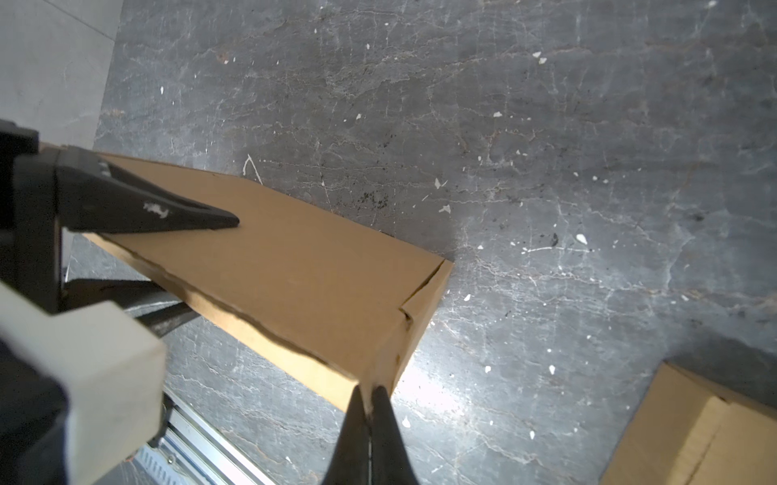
1. The cardboard box @ (684, 438), relative to the gripper: left side or right side?
Right
2. distance camera the cardboard box @ (684, 438)
Use millimeters. A rough figure will do.
166 mm
